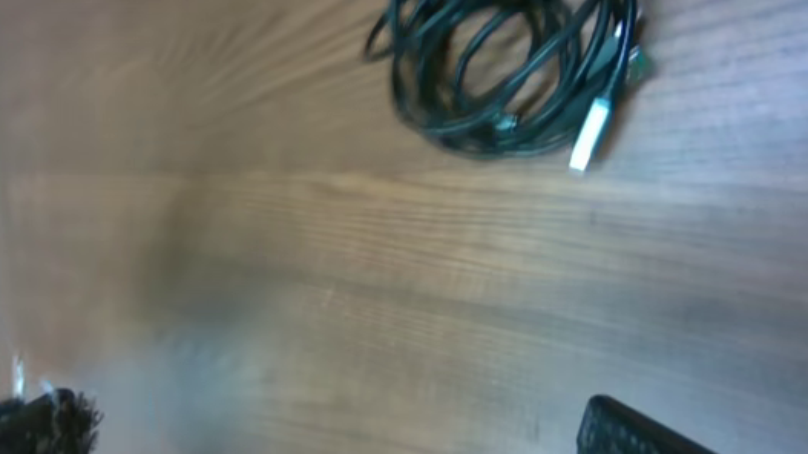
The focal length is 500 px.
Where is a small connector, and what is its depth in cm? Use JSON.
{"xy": [598, 115], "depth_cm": 21.8}
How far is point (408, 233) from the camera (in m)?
0.310
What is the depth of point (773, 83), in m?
0.194
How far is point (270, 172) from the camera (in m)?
0.387
